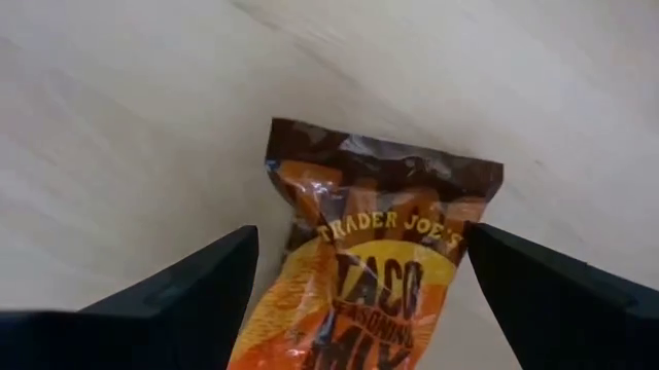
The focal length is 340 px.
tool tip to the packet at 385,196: 1.8 centimeters
